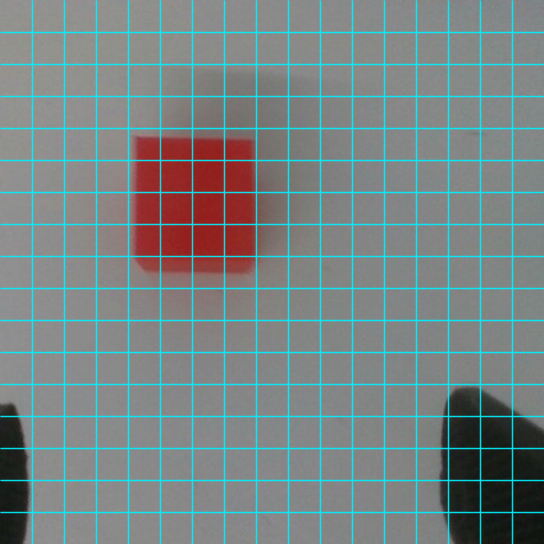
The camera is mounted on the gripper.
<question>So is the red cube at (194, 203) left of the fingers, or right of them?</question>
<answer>left</answer>
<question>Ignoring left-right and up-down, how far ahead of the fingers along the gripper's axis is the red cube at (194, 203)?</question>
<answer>17.0 centimetres</answer>
